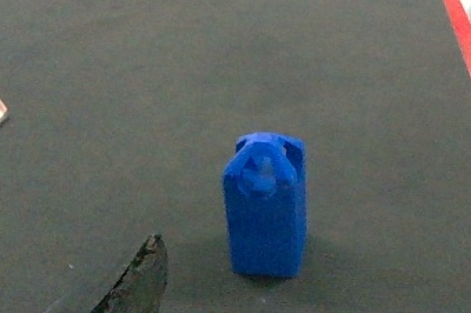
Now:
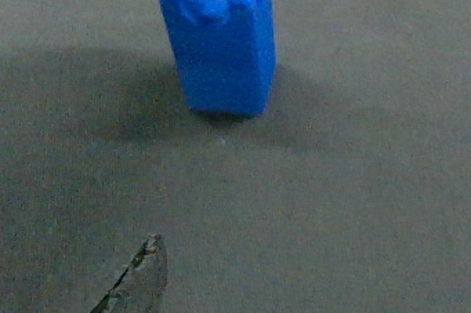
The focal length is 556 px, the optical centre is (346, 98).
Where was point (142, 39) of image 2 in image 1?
[194, 213]
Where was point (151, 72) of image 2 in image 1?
[201, 241]
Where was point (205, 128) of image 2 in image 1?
[247, 289]
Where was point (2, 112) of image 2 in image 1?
[74, 276]
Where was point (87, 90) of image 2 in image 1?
hidden
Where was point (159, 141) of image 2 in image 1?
[208, 300]
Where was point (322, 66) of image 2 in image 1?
[345, 235]
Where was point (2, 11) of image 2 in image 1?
[76, 193]
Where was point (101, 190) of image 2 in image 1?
out of view
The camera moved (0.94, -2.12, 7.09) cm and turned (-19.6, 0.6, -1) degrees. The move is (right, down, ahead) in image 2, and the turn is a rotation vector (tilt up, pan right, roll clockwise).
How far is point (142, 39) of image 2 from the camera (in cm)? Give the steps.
Same point in image 1: (194, 213)
Lens distortion: small
Without the rotation = (194, 213) rotated by (19.6, -0.6, 1) degrees = (189, 18)
Shift in x = 189 - 142 = 47 px
Pixels from centre = 189 - 346 = -157 px
Depth = (focal length * move right - pixels from centre * move ahead) / shift = (556 * 0.94 - (-157) * 7.09) / 47 = (522.64 - (-1113.13)) / 47 = 1635.77 / 47 = 34.8 cm
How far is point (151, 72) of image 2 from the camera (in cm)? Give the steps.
Same point in image 1: (201, 241)
Lens distortion: small
Without the rotation = (201, 241) rotated by (19.6, -0.6, 1) degrees = (198, 45)
Shift in x = 198 - 151 = 47 px
Pixels from centre = 198 - 346 = -148 px
Depth = (focal length * move right - pixels from centre * move ahead) / shift = (556 * 0.94 - (-148) * 7.09) / 47 = (522.64 - (-1049.32)) / 47 = 1571.96 / 47 = 33.4 cm
